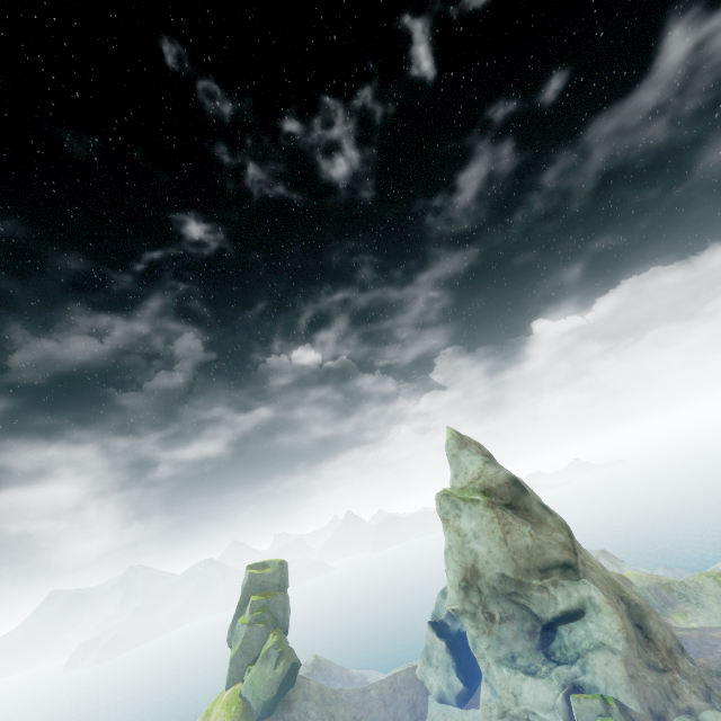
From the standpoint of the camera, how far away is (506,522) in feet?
114

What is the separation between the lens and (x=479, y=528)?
3519 cm

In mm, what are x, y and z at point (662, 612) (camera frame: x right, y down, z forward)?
(39882, 33198, 47531)

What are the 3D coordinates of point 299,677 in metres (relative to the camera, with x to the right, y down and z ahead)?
(-8.51, 43.96, 49.97)

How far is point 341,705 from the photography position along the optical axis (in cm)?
4756

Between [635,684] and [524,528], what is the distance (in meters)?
11.7

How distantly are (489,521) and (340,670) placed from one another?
54.3 m

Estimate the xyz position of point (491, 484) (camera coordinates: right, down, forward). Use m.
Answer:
(13.53, 12.83, 37.16)

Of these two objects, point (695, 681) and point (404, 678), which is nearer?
point (695, 681)

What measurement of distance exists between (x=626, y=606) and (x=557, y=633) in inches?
240

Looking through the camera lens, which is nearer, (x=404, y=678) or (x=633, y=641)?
(x=633, y=641)

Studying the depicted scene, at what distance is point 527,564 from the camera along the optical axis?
3244cm

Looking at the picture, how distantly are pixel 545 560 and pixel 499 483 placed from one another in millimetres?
7429

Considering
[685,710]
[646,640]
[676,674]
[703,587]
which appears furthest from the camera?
[703,587]

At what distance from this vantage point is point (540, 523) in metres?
34.8

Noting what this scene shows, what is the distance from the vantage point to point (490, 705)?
31.9 m

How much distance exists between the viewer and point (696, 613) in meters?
46.7

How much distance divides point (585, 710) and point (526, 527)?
41.0ft

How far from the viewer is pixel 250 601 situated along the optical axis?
5419cm

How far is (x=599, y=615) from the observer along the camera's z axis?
28.8 meters

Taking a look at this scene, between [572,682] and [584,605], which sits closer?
[572,682]

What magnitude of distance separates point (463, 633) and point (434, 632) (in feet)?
12.3

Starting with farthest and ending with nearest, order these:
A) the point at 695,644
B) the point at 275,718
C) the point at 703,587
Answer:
the point at 703,587, the point at 275,718, the point at 695,644
